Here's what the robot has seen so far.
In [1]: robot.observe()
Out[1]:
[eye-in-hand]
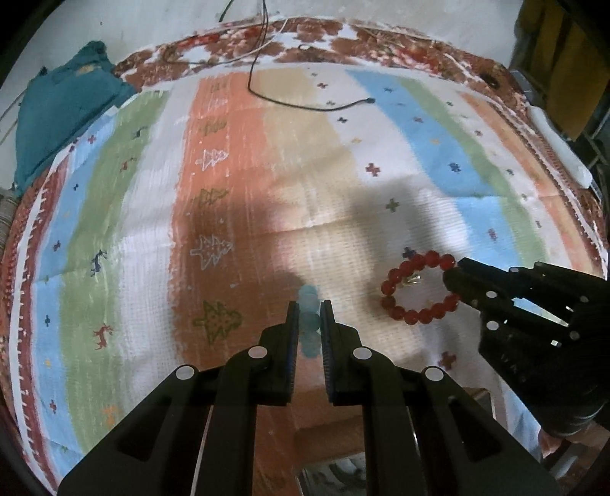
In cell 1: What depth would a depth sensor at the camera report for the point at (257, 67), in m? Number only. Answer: 0.385
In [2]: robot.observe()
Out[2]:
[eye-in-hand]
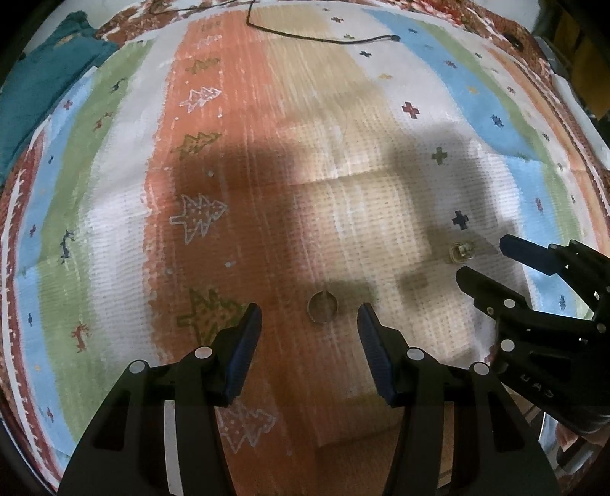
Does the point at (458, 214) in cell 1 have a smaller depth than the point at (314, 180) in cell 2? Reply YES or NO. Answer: NO
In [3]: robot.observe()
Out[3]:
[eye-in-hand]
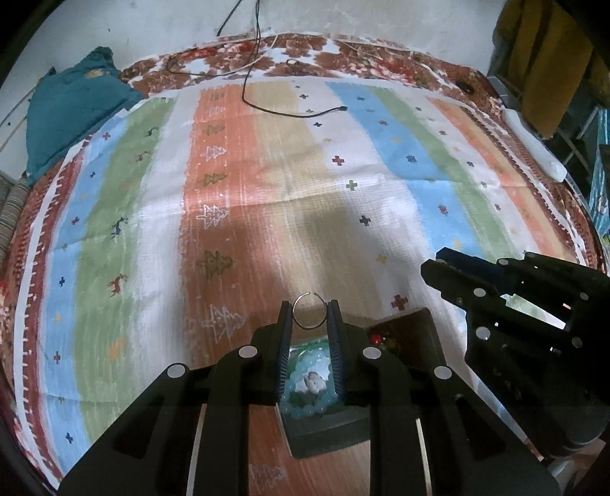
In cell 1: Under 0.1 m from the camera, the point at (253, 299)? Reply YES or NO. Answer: NO
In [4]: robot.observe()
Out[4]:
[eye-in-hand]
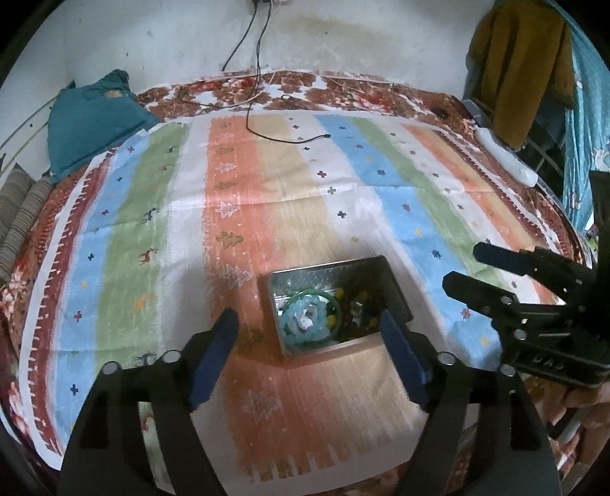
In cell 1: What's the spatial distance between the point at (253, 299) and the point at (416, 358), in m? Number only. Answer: 0.155
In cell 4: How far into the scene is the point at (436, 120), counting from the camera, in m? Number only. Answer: 0.846
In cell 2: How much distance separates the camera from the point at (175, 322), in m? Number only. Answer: 0.123
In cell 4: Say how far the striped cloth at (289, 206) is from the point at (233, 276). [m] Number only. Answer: 0.161
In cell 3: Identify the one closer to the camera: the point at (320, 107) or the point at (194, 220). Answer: point at (194, 220)
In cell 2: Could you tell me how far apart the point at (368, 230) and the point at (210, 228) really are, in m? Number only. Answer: 0.103
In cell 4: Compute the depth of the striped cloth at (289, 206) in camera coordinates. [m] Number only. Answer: 0.396
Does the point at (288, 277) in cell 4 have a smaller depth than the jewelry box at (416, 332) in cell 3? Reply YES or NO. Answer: NO
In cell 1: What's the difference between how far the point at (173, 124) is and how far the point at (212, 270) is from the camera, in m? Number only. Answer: 0.087
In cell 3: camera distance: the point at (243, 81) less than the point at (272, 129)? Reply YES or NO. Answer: NO
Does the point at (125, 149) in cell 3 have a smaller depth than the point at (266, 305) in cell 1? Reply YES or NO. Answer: NO
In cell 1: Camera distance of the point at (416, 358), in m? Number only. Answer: 0.179
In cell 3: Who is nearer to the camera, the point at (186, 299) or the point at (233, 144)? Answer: point at (186, 299)
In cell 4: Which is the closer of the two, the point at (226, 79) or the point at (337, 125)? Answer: point at (337, 125)
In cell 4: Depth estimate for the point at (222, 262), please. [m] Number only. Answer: 0.306
